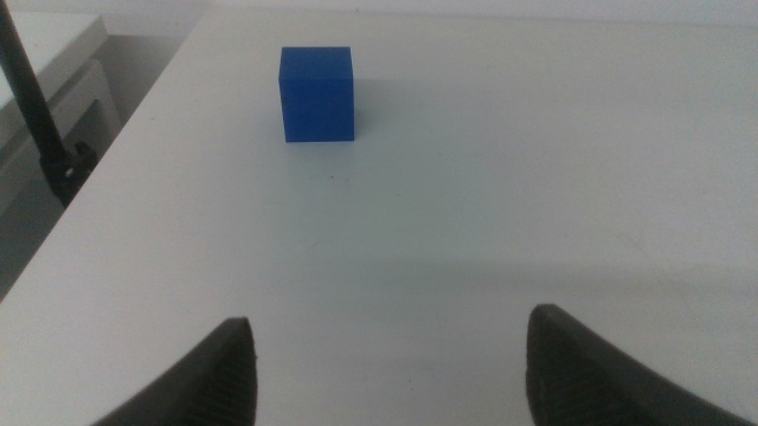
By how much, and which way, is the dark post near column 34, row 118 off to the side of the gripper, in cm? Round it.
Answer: 28 centimeters to the left
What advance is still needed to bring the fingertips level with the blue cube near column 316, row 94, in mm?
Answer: about 275 millimeters
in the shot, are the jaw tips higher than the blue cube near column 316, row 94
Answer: nope
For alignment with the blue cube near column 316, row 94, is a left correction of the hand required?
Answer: yep
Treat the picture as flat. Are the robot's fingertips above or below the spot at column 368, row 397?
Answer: above
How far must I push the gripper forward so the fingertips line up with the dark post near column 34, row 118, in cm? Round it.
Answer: about 34 centimeters
